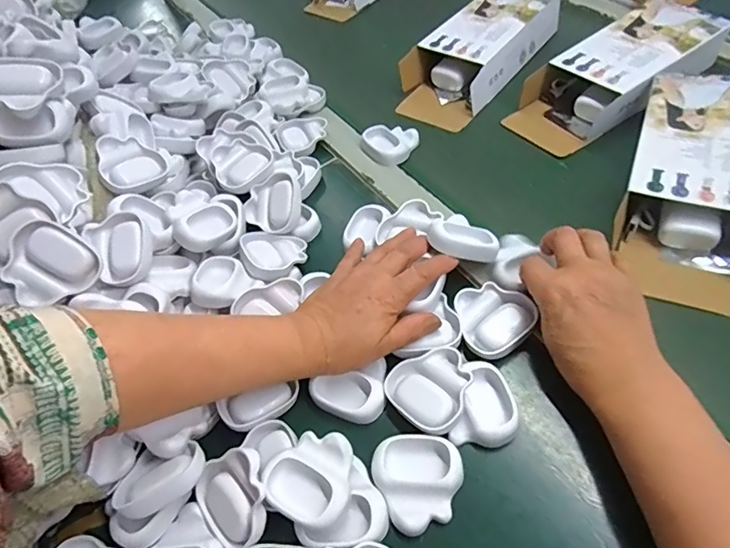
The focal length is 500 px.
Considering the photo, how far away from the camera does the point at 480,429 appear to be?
13.87 inches

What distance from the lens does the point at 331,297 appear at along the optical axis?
398 millimetres

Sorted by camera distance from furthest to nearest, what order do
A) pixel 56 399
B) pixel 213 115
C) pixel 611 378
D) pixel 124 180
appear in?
pixel 213 115
pixel 124 180
pixel 611 378
pixel 56 399

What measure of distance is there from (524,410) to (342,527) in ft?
0.505

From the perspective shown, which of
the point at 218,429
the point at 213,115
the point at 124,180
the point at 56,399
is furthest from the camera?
the point at 213,115

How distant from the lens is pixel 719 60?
569mm

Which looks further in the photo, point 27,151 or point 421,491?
point 27,151

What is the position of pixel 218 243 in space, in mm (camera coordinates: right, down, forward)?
(-139, -29, 475)

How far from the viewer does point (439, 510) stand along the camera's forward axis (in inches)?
13.11

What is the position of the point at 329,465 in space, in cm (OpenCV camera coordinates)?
(-2.4, 13.2, 34.3)

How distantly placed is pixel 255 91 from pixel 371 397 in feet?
1.469

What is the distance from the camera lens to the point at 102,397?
0.975ft

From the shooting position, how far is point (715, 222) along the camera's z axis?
41.1 centimetres

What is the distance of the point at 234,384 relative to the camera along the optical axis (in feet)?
1.158

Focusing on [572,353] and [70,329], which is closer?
[70,329]

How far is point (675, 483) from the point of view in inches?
10.82

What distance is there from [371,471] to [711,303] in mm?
299

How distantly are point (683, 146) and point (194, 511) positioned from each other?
49.7cm

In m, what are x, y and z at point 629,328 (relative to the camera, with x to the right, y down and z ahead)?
(0.178, 0.037, 0.335)

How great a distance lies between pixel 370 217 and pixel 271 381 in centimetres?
21.0

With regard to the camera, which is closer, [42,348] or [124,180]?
[42,348]

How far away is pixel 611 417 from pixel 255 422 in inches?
9.86

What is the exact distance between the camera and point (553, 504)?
0.327 metres
